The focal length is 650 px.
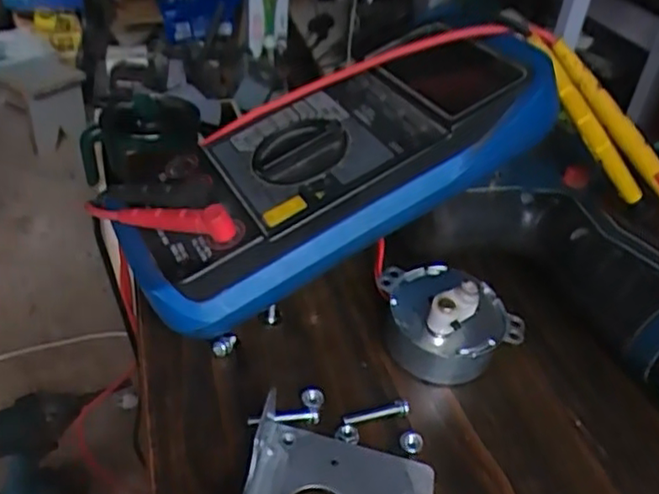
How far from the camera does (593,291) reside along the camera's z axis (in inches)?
11.05

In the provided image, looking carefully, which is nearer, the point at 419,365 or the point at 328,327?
the point at 419,365

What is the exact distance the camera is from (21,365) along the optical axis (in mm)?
1193

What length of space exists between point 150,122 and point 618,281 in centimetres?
97.7

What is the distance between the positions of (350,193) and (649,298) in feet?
0.422

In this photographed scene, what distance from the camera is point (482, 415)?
0.850ft

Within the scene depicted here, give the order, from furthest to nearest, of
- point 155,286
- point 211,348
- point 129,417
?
point 129,417, point 211,348, point 155,286

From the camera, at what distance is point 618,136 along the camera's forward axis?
296 mm

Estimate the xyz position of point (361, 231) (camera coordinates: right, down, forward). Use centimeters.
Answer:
(1.3, -0.6, 26.3)

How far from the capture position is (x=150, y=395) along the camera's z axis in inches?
9.67

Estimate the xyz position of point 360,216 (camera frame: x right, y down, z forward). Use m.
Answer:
(0.012, -0.012, 0.263)

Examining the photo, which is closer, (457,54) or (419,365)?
(419,365)

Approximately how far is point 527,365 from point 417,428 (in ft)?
0.218

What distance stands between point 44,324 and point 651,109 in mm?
1206

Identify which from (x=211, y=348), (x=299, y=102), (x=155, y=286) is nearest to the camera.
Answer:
(x=155, y=286)

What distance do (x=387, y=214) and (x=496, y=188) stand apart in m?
0.076

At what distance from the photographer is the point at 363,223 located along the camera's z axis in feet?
0.861

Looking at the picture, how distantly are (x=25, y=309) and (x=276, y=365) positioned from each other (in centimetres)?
121.0

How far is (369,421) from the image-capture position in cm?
24.9

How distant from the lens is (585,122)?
11.65 inches

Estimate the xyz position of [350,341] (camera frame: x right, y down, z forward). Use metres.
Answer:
(0.009, 0.042, 0.285)

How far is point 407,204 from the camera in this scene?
26.4 centimetres

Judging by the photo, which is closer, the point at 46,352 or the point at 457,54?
the point at 457,54
